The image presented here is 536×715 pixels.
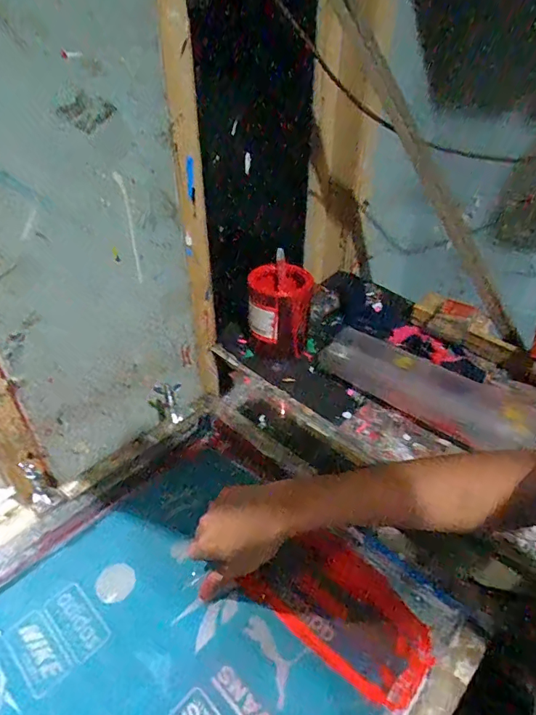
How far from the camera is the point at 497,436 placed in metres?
0.661

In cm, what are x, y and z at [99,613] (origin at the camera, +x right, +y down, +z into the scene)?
(-17.7, 27.0, 47.6)

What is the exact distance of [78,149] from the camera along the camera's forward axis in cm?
51.4

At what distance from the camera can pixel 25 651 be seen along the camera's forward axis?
1.477ft

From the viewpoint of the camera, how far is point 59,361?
0.618m

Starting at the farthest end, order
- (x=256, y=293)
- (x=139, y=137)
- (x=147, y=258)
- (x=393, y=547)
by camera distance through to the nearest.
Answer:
(x=256, y=293)
(x=147, y=258)
(x=139, y=137)
(x=393, y=547)

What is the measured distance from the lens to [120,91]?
510mm

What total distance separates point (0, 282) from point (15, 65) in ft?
0.731

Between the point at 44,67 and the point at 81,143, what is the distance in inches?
3.04

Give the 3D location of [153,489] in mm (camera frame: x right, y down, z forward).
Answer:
(-148, 171, 586)

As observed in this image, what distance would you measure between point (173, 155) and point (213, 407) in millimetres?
350

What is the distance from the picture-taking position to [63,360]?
2.041ft

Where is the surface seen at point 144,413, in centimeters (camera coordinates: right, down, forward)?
(-20.8, 9.3, 76.0)

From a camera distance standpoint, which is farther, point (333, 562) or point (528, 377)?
point (528, 377)

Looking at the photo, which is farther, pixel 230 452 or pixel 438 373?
pixel 438 373

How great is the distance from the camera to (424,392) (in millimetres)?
689

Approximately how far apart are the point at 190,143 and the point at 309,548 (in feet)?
1.817

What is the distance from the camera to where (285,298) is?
2.481 feet

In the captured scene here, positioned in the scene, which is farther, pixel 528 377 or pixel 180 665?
pixel 528 377

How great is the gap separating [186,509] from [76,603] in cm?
14.9

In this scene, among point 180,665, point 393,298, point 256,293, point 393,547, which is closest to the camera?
point 180,665

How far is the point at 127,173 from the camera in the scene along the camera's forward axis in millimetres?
569

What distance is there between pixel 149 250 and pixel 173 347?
17.7 cm
